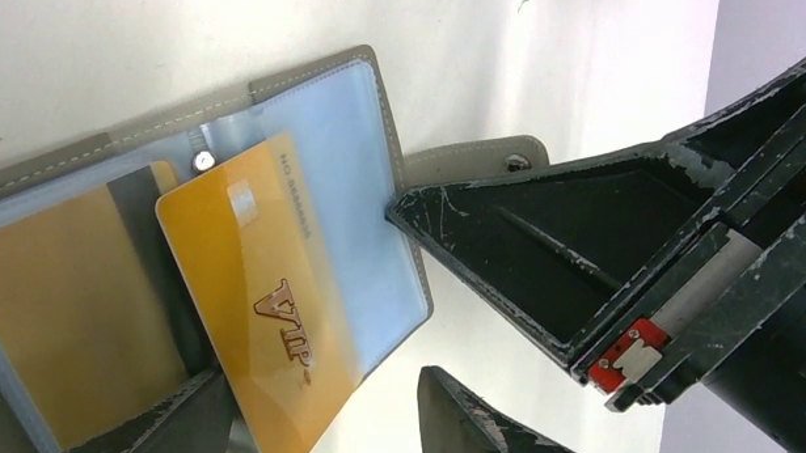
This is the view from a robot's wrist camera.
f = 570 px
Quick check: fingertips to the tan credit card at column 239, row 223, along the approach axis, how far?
0.032 meters.

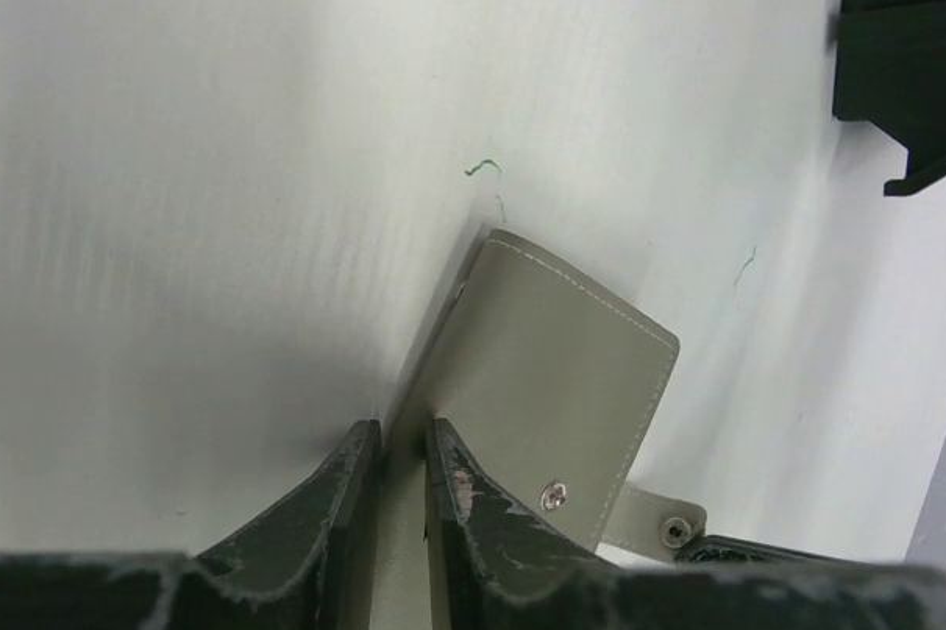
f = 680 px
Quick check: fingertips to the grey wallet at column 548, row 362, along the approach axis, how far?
0.021 meters.

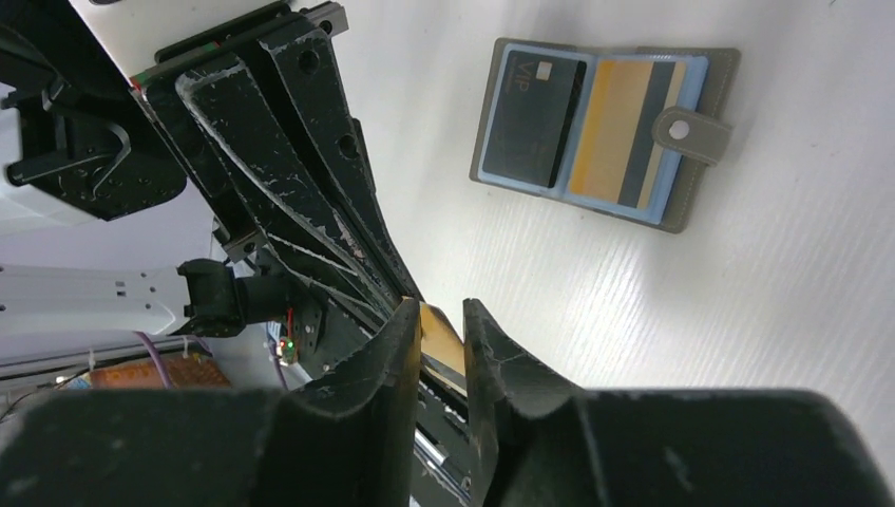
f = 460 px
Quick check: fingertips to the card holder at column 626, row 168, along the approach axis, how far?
0.138 meters.

